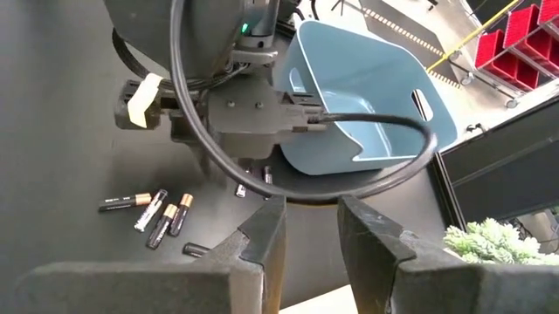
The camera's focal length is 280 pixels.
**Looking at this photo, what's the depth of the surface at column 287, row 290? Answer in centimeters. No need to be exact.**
around 31 cm

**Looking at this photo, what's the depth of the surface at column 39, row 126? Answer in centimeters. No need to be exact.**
around 26 cm

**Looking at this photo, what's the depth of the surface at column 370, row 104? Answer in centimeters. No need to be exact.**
around 56 cm

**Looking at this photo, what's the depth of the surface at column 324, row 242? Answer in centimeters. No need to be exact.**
around 36 cm

